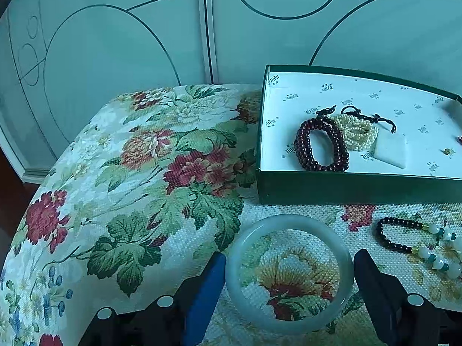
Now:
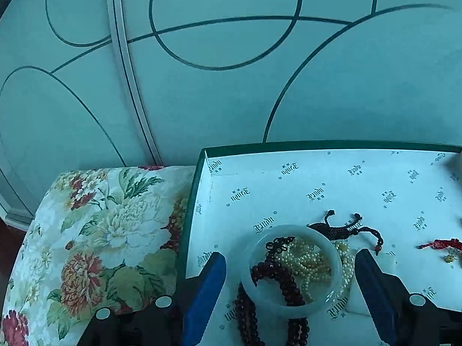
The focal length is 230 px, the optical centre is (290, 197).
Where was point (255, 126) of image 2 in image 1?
[301, 62]
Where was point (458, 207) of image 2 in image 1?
[454, 131]
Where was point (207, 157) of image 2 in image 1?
[269, 71]
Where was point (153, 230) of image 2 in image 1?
[224, 111]
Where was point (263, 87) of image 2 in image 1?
[310, 34]
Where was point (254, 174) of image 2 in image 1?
[302, 88]
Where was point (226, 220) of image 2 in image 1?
[283, 107]
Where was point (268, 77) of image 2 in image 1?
[314, 27]
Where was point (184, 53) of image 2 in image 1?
[256, 5]
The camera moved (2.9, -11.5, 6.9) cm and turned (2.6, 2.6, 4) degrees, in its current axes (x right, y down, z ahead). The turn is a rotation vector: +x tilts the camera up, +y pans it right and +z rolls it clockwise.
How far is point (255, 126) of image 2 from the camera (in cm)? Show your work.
Match in image 1: (301, 62)
Lens distortion: too large to triangulate
Depth by eye ~ 25.3 cm
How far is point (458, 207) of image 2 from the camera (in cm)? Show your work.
Match in image 1: (454, 131)
Lens distortion: too large to triangulate
Depth by eye ~ 21.6 cm
